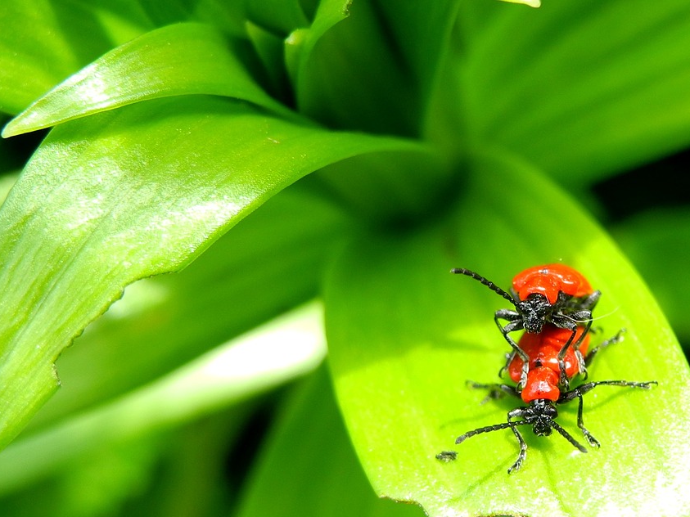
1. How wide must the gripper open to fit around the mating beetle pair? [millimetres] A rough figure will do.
The mating beetle pair: about 8 mm.
